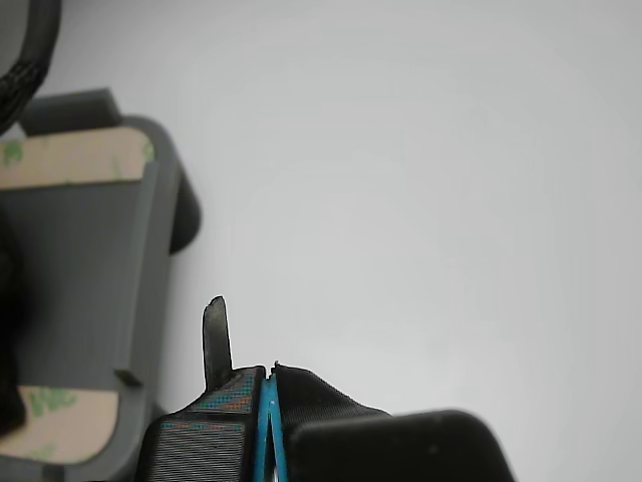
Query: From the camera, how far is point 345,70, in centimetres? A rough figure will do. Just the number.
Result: 37
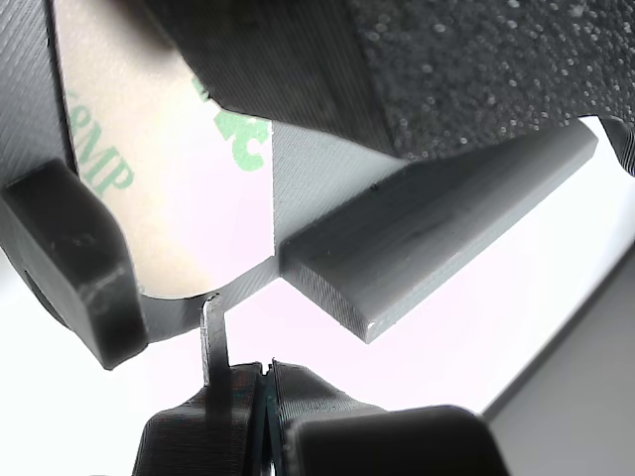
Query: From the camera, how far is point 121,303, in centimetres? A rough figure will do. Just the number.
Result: 6
